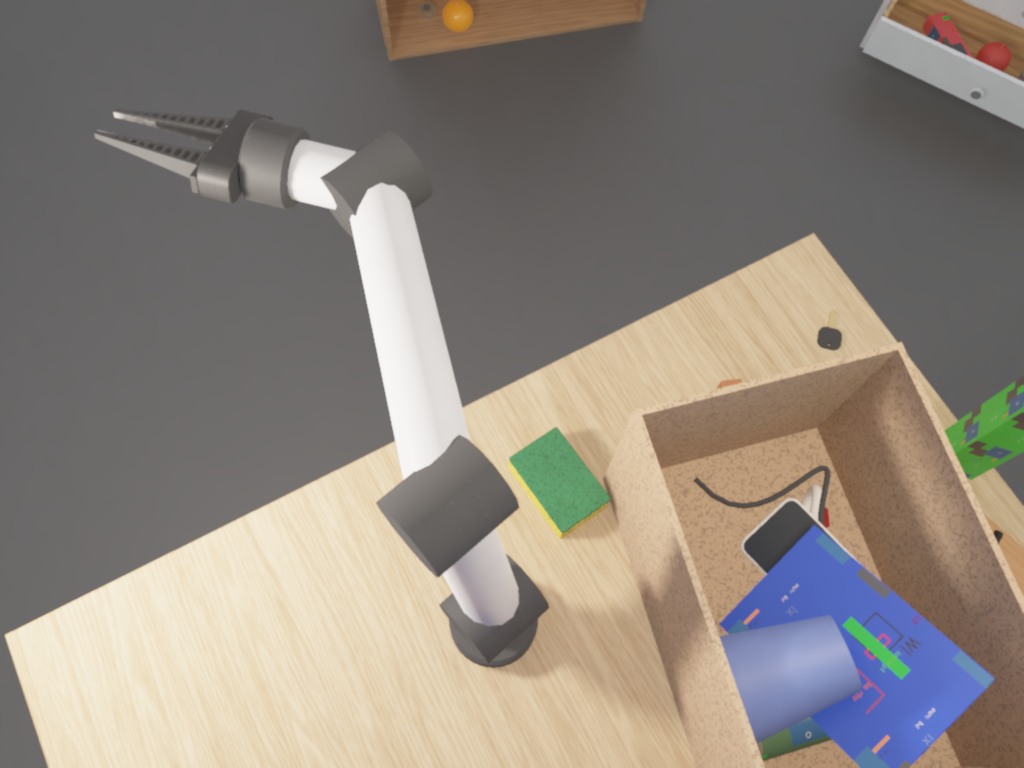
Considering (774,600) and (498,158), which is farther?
(498,158)

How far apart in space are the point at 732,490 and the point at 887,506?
0.524 feet

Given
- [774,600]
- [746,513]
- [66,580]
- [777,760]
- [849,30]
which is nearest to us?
[774,600]

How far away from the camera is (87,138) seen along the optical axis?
2.176 m

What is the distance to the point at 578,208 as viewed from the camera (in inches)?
84.13

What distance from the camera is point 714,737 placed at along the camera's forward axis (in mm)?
783

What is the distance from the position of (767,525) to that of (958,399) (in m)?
1.356

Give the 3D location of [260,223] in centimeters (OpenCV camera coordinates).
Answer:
(-59.2, -37.8, 209.9)

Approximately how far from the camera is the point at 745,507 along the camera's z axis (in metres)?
0.886

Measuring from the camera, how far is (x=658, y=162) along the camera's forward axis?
2.193m

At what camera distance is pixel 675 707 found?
90.2 centimetres

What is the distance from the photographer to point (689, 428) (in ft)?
2.851

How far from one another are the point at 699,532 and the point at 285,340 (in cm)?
126.9

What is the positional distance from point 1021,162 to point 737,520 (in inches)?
69.20

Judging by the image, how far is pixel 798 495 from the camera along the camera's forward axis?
0.986 meters

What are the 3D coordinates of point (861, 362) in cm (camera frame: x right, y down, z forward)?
(32.2, -2.0, 82.1)

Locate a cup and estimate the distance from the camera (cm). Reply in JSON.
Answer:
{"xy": [790, 672], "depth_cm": 72.1}

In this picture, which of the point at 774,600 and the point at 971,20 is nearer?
the point at 774,600
